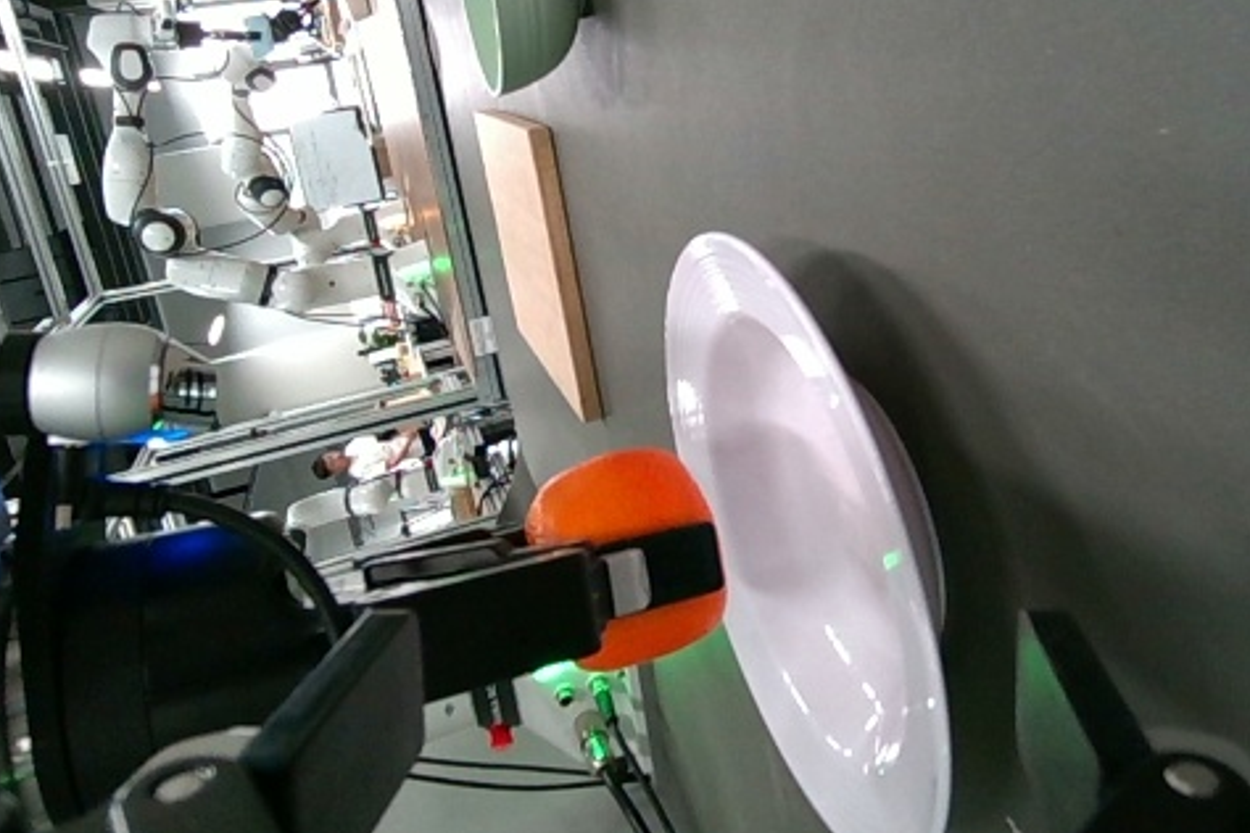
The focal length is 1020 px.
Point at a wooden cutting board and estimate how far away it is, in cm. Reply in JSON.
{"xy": [523, 175], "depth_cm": 81.8}
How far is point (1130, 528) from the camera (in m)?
0.227
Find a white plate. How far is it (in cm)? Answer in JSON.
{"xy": [826, 570], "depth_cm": 38.0}
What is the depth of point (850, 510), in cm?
35.1
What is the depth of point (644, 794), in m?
0.914
